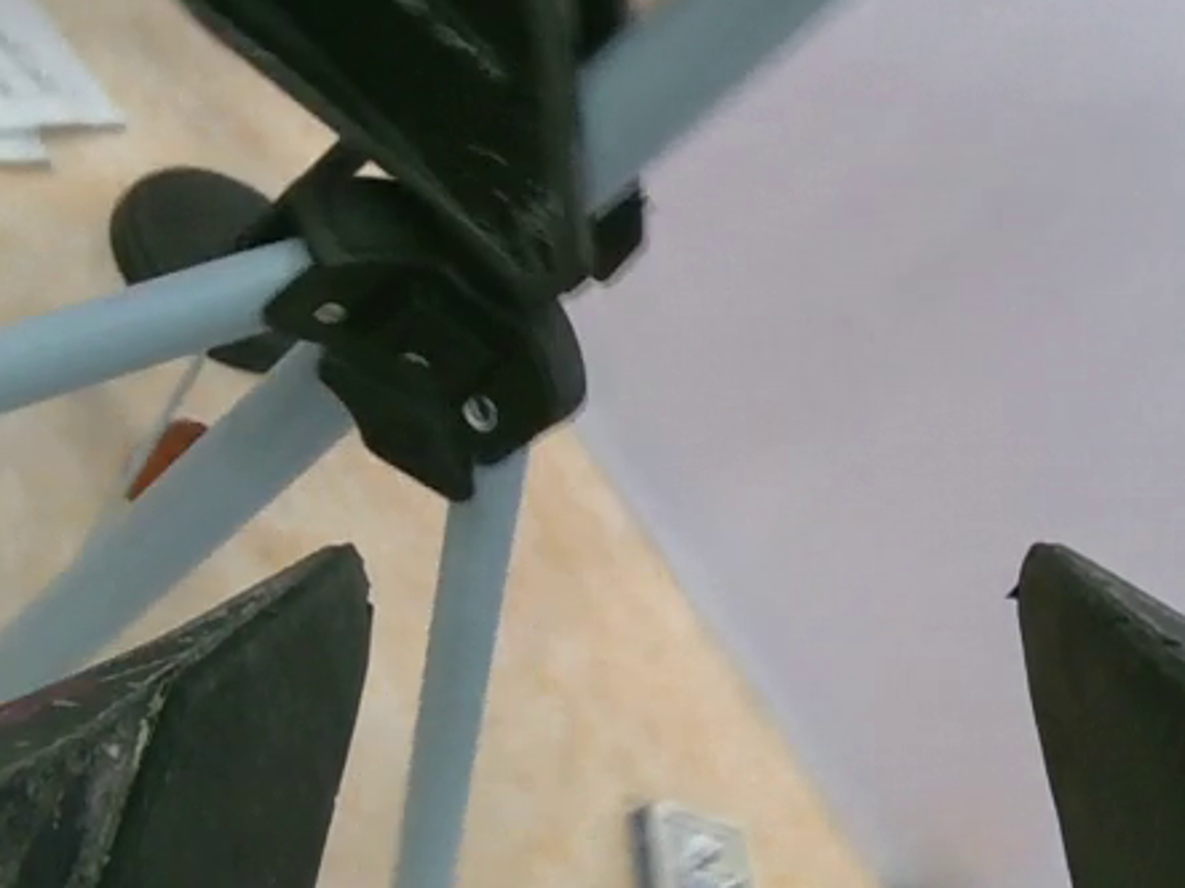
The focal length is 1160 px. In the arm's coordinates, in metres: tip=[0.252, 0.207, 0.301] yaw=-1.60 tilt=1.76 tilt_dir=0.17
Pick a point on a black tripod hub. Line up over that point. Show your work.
Black tripod hub: at (434, 335)
Where the gripper would land: below the picture
Offset right in the picture: about -0.033 m
Offset up in the picture: about 0.054 m
Picture right, in the arm's axes = (cos(yaw), sin(yaw)) = (cos(-1.60), sin(-1.60)) = (-0.029, -1.000)
Picture up, in the arm's axes = (-sin(yaw), cos(yaw)) = (1.000, -0.029)
Move = offset right * picture right + offset up * picture up = -0.033 * (-0.029, -1.000) + 0.054 * (1.000, -0.029) = (0.055, 0.031) m
New position = tip + move = (0.252, 0.207) + (0.055, 0.031) = (0.307, 0.238) m
Length of the move = sqrt(0.055^2 + 0.031^2) = 0.063 m
Already lined up (within 0.02 m)? 0.063 >= 0.02, so no
